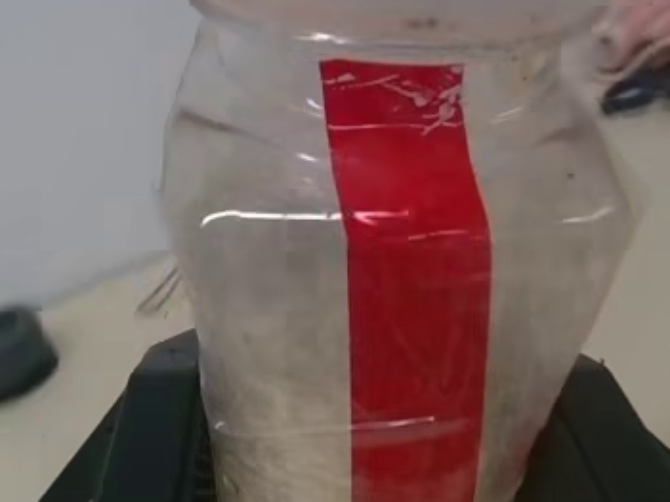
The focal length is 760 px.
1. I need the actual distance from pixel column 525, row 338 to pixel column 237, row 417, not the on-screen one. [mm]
approx 27 mm
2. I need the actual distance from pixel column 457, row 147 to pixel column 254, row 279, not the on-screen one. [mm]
approx 21 mm
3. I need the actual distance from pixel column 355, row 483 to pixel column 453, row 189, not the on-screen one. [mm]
approx 28 mm
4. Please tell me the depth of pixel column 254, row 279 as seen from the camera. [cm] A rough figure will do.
Roughly 6 cm from the viewpoint.
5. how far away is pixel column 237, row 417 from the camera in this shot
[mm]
Looks like 70 mm.
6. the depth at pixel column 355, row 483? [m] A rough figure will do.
0.07 m from the camera.
